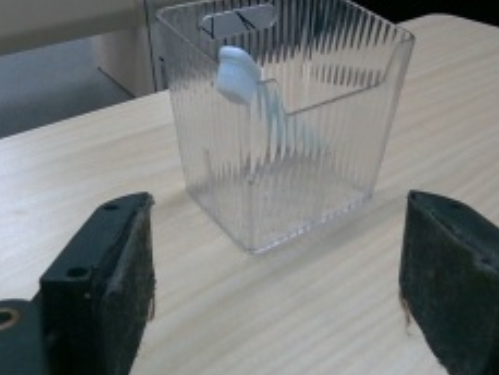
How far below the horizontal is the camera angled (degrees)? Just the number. 36
